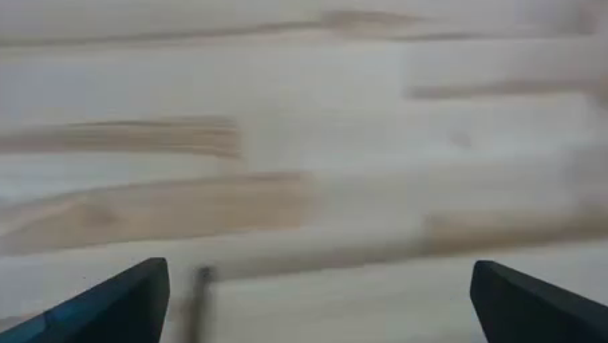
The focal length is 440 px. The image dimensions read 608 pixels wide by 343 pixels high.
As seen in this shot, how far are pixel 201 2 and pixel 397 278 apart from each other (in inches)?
9.14

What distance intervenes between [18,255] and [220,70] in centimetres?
19.4

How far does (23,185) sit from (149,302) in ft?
0.848

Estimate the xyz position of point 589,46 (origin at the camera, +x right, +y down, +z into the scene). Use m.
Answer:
(0.224, -0.098, 0.357)

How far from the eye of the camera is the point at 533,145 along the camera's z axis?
356mm

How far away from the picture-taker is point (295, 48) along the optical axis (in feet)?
1.038

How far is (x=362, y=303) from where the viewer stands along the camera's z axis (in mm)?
292

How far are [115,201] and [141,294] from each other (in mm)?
239

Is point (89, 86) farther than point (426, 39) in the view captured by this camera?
No

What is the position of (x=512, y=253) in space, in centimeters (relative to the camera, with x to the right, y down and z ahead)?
(14.7, 5.9, 31.0)

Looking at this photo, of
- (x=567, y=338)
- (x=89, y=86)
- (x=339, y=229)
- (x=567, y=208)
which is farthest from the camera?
(x=567, y=208)

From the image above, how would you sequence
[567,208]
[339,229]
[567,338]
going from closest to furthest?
[567,338], [339,229], [567,208]

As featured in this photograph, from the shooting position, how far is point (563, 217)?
14.40 inches

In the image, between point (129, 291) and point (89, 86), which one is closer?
point (129, 291)

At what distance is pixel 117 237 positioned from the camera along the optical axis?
0.303 meters

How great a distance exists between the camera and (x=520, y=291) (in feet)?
0.293

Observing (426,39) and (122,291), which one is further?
(426,39)

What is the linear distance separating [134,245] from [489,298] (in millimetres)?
265

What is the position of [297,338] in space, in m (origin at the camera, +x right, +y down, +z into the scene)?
(-0.004, 0.112, 0.285)

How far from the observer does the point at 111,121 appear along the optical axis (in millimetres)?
297

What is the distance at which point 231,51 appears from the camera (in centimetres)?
30.9

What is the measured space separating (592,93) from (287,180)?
0.256 meters

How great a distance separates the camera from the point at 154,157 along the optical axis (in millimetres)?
304
